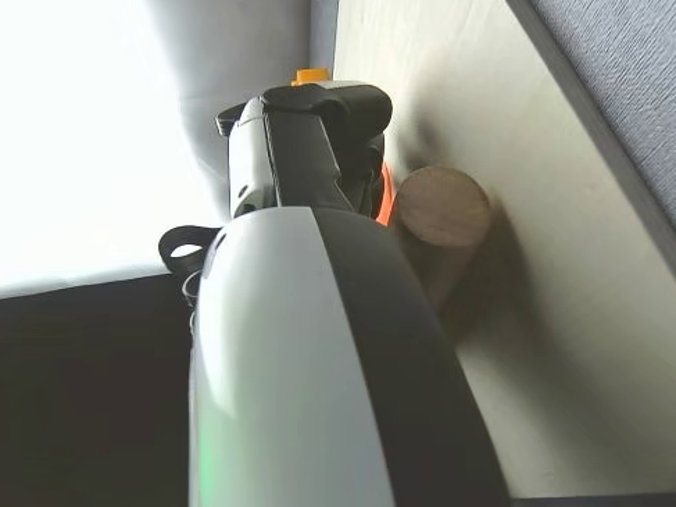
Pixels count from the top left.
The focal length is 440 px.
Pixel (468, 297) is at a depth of 0.142 meters.
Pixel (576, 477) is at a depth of 0.100 meters.
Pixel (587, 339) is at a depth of 0.091 meters.
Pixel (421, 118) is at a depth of 0.154 meters.
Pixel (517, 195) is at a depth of 0.108 meters.
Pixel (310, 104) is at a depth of 0.125 meters.
